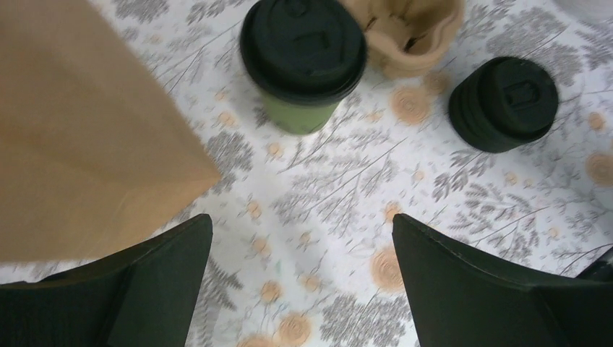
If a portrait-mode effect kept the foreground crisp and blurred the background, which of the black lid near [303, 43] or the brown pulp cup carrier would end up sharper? The black lid
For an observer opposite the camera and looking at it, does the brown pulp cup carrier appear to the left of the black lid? Yes
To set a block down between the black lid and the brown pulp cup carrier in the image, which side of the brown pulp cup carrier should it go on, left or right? Left
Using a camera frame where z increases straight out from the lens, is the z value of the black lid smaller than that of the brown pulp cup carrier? Yes
